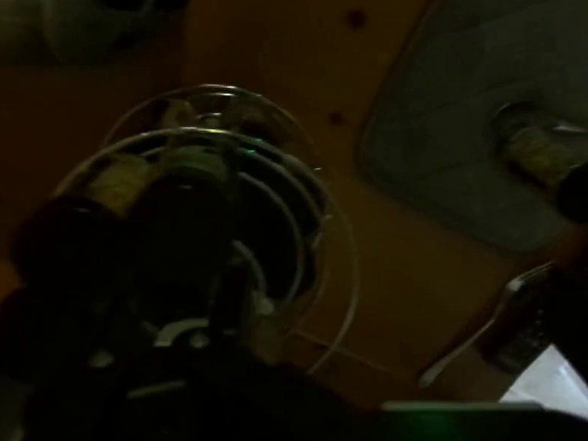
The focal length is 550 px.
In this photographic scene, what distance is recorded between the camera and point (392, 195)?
468 millimetres

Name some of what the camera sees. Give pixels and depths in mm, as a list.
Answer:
- grey mat [457,94]: 432 mm
- spice bottle [539,154]: 413 mm
- remote [518,336]: 533 mm
- fork [439,368]: 558 mm

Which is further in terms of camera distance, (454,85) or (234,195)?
(454,85)

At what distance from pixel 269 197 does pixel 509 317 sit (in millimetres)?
334

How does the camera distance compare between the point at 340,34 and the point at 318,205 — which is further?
the point at 340,34

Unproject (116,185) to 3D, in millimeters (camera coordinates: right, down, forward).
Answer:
(-76, -15, 236)

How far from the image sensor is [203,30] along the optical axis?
0.406 metres

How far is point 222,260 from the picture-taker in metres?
0.232

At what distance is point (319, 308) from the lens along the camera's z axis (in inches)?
20.36

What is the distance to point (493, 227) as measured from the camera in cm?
48.7

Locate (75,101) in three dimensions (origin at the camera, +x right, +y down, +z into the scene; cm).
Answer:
(-16.7, -9.2, 42.0)

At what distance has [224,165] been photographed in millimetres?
251

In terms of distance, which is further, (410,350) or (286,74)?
(410,350)

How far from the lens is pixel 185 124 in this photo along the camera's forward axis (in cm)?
36.2

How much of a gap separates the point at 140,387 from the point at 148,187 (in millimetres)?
123

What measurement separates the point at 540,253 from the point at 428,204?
4.96 inches

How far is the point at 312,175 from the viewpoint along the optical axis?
313 mm

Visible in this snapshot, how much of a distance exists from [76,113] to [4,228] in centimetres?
11.0
